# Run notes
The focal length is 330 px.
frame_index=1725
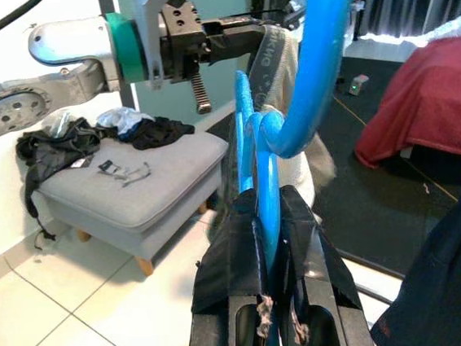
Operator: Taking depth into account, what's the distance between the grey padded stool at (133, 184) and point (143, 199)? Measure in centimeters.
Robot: roughly 7.2cm
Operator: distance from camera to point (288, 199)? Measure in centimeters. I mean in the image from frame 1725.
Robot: roughly 8.7cm
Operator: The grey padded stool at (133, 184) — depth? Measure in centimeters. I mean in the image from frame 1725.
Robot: roughly 93.6cm
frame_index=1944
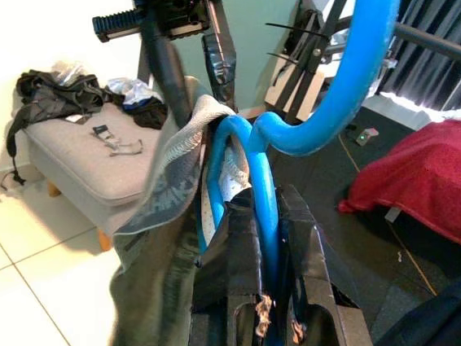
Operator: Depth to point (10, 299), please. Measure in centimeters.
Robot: roughly 84.3cm
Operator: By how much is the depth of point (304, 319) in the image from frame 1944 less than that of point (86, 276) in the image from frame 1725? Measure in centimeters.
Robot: 98.2cm
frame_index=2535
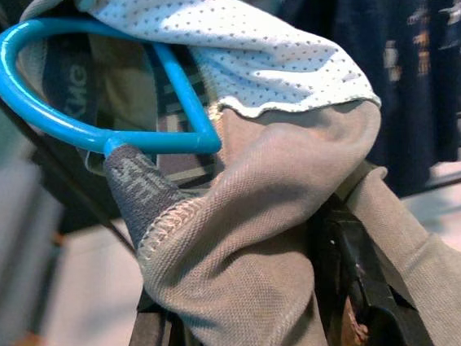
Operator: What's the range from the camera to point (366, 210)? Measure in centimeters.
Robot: roughly 9.8cm
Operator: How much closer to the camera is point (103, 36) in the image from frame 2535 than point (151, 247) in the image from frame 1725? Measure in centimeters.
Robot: 80.0cm
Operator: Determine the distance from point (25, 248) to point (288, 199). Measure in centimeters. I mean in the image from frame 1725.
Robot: roughly 125.7cm
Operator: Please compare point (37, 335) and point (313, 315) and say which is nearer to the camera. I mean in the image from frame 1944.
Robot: point (313, 315)
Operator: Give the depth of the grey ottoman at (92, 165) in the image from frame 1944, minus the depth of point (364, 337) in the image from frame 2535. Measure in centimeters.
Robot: 80.3cm
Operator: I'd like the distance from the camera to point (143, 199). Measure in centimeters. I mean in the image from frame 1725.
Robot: roughly 89.2cm
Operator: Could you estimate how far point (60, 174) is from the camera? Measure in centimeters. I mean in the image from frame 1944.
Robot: roughly 96.2cm
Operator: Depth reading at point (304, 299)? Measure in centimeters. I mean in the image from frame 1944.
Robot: roughly 6.4cm
